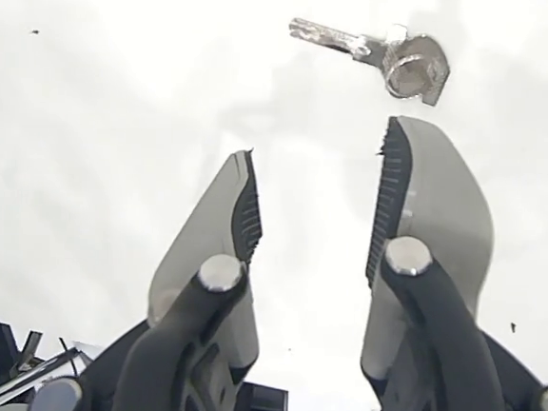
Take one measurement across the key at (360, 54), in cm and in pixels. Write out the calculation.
Real size ≈ 6.0 cm
Edges: (300, 40), (448, 75)
Size in the image = sqrt((448 - 300)^2 + (75 - 40)^2) = 152 px
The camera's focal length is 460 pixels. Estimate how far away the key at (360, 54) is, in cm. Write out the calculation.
Distance from the camera = focal length * real size / size in the image = 460 * 6.0 / 152 = 18.2 cm
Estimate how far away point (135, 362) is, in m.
0.069
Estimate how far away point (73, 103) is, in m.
0.222
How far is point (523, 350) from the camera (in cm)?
24.6
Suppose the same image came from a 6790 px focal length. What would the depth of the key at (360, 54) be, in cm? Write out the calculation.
Distance from the camera = focal length * real size / size in the image = 6790 * 6.0 / 152 = 268.0 cm
